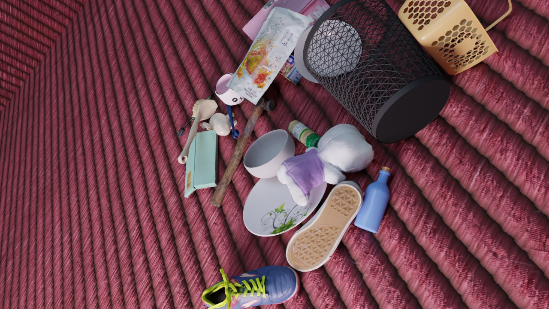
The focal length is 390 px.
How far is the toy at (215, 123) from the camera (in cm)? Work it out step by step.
Edges: (200, 124), (231, 124)
Real size ≈ 9.2 cm
Size in pixels = 231 - 200 = 31 px
Distance from the camera = focal length × real size / size in pixels = 390 × 9.2 / 31 = 115.7 cm
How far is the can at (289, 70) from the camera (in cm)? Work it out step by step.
Edges: (283, 65), (302, 77)
Real size ≈ 6.1 cm
Size in pixels = √((302 - 283)² + (77 - 65)²) = 22 px
Distance from the camera = focal length × real size / size in pixels = 390 × 6.1 / 22 = 108.1 cm
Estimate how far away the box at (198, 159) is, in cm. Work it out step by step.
Edges: (212, 130), (185, 197)
Real size ≈ 21.5 cm
Size in pixels = √((212 - 185)² + (197 - 130)²) = 72 px
Distance from the camera = focal length × real size / size in pixels = 390 × 21.5 / 72 = 116.5 cm
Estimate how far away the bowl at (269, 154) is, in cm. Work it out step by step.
Edges: (287, 132), (250, 174)
Real size ≈ 13.8 cm
Size in pixels = √((287 - 250)² + (174 - 132)²) = 56 px
Distance from the camera = focal length × real size / size in pixels = 390 × 13.8 / 56 = 96.1 cm
